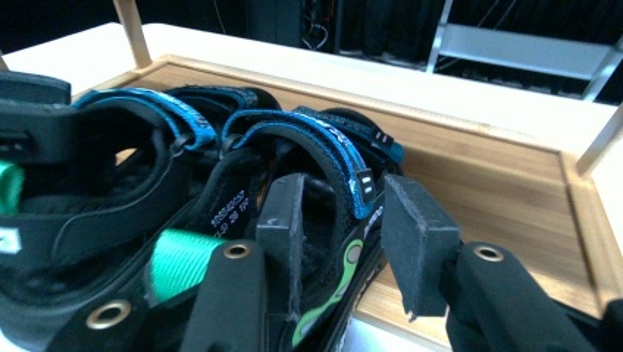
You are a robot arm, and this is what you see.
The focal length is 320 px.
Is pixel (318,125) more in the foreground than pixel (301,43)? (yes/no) Yes.
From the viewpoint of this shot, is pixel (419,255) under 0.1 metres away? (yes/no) Yes.
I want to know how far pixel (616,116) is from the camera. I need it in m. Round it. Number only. 0.23
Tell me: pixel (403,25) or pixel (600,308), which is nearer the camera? pixel (600,308)
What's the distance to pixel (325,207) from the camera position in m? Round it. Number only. 0.15
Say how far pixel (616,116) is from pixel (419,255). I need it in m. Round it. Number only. 0.25
